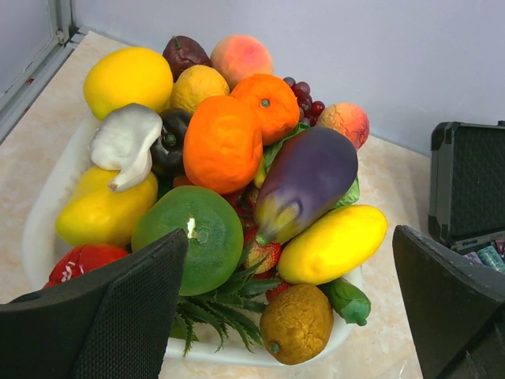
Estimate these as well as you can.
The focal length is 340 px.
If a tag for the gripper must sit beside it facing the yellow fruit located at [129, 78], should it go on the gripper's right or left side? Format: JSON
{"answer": "left"}
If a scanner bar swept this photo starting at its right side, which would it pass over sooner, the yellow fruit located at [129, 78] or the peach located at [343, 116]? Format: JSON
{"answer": "the peach"}
